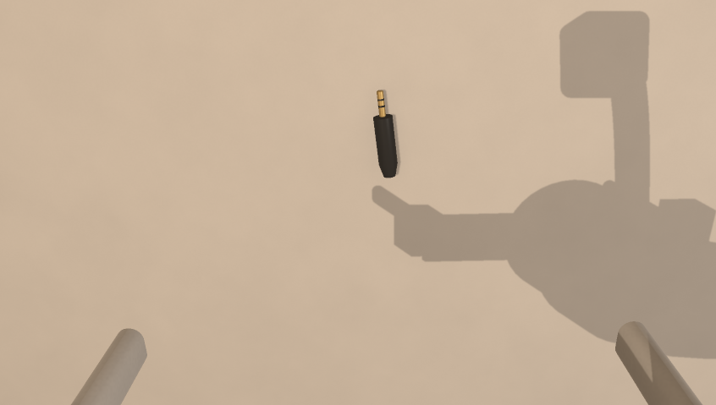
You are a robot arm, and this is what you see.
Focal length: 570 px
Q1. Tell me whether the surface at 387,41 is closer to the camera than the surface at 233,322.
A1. yes

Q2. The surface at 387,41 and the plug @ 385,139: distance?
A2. 5.0 centimeters

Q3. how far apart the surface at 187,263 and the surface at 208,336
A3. 5.3 centimeters

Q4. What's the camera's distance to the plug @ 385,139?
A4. 30.0 centimeters

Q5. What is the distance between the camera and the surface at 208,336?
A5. 36.3 centimeters

